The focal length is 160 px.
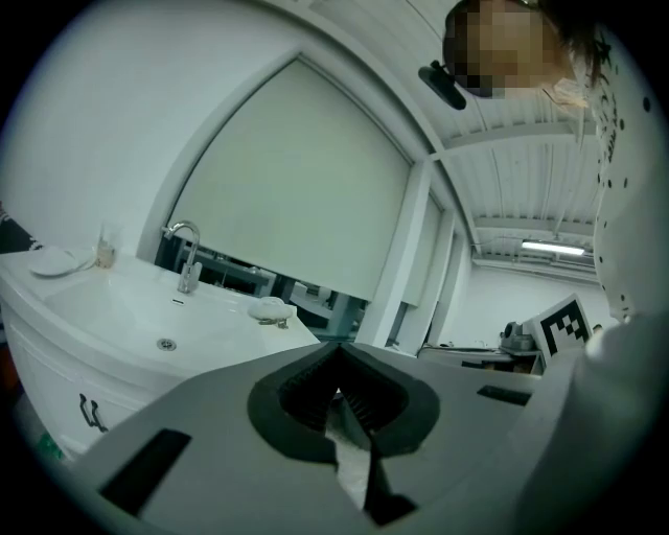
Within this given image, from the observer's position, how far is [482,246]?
276.1 cm

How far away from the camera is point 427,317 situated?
1.89m

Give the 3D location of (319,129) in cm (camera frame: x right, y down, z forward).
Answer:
(-11.8, -95.4, 89.1)

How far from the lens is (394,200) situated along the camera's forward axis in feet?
4.70

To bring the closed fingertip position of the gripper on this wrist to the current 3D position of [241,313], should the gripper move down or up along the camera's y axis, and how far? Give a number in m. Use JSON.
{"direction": "down", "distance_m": 0.142}

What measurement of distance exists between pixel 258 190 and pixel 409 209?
4.423 feet

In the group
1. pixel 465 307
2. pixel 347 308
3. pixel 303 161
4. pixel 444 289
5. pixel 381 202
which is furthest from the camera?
pixel 465 307

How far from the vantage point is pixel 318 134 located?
35.28 inches

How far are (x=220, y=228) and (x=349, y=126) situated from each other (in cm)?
120.8

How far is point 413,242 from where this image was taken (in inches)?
56.53

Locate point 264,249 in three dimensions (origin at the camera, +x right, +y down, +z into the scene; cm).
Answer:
(-40.4, -9.3, 84.4)

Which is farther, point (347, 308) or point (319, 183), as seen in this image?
point (347, 308)

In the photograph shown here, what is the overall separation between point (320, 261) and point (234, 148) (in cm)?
85.8

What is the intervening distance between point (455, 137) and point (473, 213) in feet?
5.26

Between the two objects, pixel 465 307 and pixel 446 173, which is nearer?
pixel 446 173

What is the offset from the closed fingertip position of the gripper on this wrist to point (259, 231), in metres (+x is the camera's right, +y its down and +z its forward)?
(-0.433, -0.243, 0.703)

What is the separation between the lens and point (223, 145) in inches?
23.92

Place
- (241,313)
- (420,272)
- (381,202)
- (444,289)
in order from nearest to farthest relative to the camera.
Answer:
(241,313), (381,202), (420,272), (444,289)

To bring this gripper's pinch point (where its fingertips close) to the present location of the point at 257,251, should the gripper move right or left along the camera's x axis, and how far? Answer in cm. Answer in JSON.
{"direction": "left", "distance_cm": 44.6}

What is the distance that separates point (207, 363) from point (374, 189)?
1462 millimetres

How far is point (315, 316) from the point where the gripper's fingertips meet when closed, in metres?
1.73

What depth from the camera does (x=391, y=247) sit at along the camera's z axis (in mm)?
1467

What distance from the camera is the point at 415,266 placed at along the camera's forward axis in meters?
1.81

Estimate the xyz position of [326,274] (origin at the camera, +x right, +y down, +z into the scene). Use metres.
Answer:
(-0.068, 0.063, 1.106)

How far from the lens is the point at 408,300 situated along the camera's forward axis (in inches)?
71.52

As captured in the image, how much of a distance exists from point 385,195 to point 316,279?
3.225 feet

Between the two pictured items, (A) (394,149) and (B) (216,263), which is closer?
(B) (216,263)
